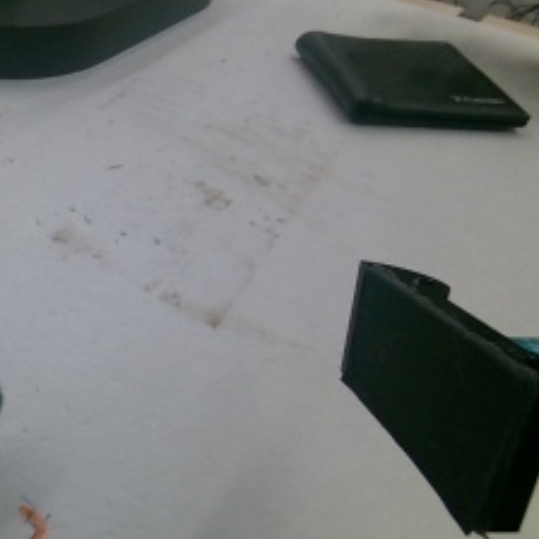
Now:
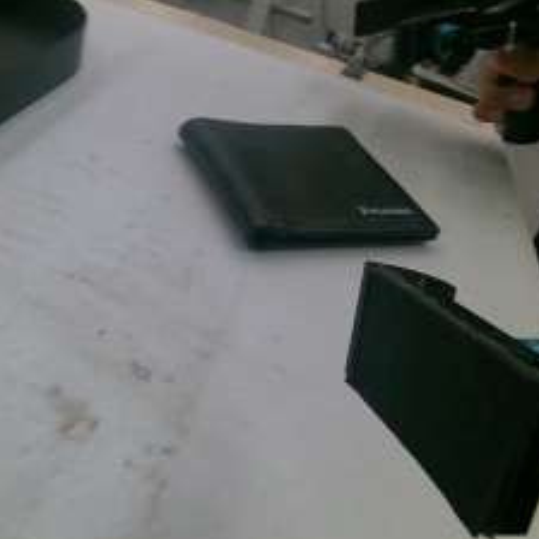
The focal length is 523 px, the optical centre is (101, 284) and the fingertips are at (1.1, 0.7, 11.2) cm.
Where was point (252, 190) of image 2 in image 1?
[356, 77]
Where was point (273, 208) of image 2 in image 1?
[374, 90]
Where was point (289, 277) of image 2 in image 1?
[384, 142]
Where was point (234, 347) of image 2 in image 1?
[334, 176]
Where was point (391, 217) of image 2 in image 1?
[482, 105]
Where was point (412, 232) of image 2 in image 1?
[503, 116]
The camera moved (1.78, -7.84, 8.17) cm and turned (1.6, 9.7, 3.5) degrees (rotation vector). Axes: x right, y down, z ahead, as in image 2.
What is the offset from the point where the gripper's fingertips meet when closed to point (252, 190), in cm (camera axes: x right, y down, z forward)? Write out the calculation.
In image 1: (356, 77)
Lens distortion: small
Corrected for the turn = (356, 77) rotated by (-1.6, -9.7, -3.5) degrees = (240, 94)
Shift in y = 94 - 190 = -96 px
Pixels from centre = 94 - 284 = -190 px
Depth = (focal length · move down - pixels from centre · move ahead) / shift = (523 · (-7.84) - (-190) · 8.17) / (-96) = (-4100.32 - (-1552.3)) / (-96) = -2548.02 / (-96) = 26.5 cm
Right of the camera = (x - centre x) · depth / focal length = (252 - 101) · 26.5 / 523 = 7.7 cm
Down from the camera = (y - centre y) · depth / focal length = (190 - 284) · 26.5 / 523 = -4.8 cm
From the fingertips = (right, down, depth) - fingertips = (7.7, -4.8, 26.5) - (1.1, 0.7, 11.2) = (6.6, -5.5, 15.3) cm
Would closing now pinch that exact spot? no
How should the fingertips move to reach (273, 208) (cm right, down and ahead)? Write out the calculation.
In image 1: (374, 90)
Lens distortion: small
Corrected for the turn = (374, 90) rotated by (-1.6, -9.7, -3.5) degrees = (257, 106)
Shift in y = 106 - 208 = -102 px
Pixels from centre = 106 - 284 = -178 px
Depth = (focal length · move down - pixels from centre · move ahead) / shift = (523 · (-7.84) - (-178) · 8.17) / (-102) = (-4100.32 - (-1454.26)) / (-102) = -2646.06 / (-102) = 25.9 cm
Right of the camera = (x - centre x) · depth / focal length = (273 - 101) · 25.9 / 523 = 8.5 cm
Down from the camera = (y - centre y) · depth / focal length = (208 - 284) · 25.9 / 523 = -3.8 cm
From the fingertips = (right, down, depth) - fingertips = (8.5, -3.8, 25.9) - (1.1, 0.7, 11.2) = (7.4, -4.5, 14.7) cm
Would closing now pinch that exact spot? no
